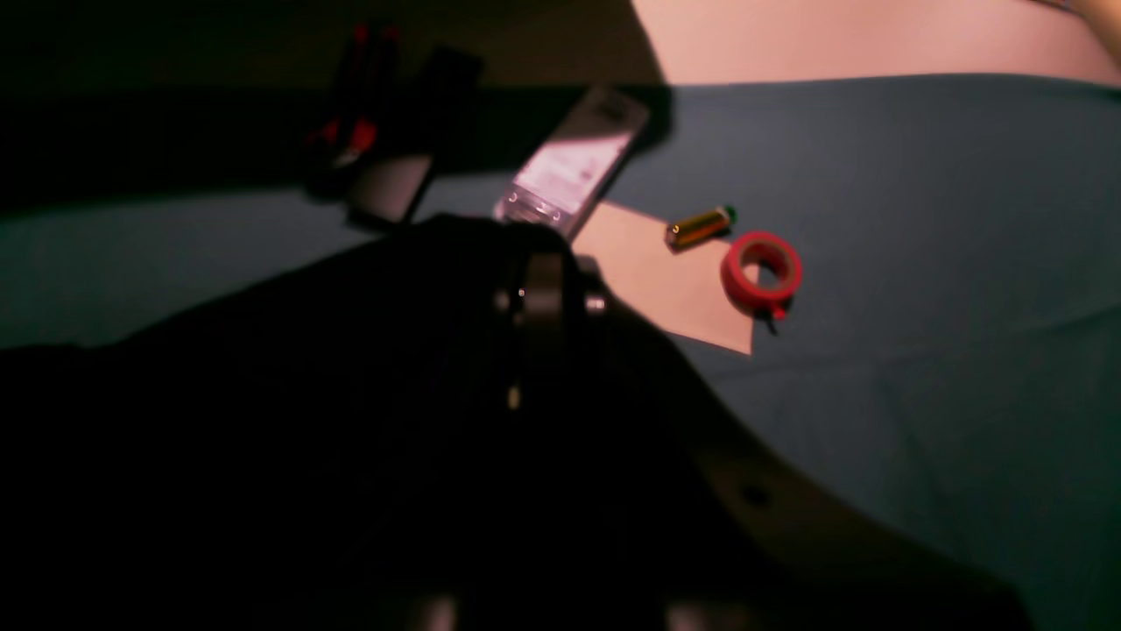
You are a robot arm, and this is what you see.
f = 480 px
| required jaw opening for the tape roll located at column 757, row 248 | 2 inches |
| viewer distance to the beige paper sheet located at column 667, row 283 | 11 inches |
